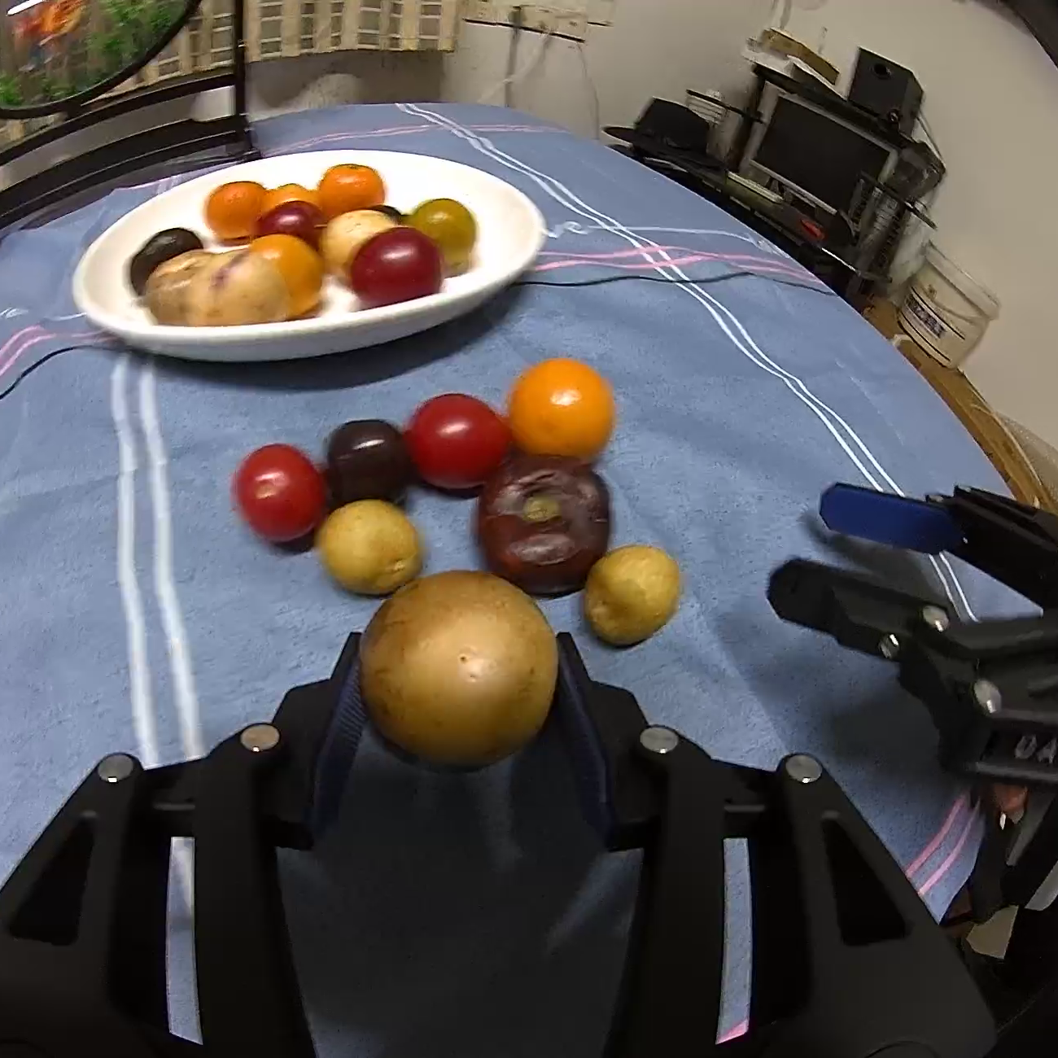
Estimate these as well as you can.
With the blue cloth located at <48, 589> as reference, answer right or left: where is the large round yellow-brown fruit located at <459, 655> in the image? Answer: right
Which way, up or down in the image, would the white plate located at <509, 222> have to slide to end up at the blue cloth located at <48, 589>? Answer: down
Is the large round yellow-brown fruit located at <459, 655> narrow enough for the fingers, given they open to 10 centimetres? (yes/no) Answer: yes
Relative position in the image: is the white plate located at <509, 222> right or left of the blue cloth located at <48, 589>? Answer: right
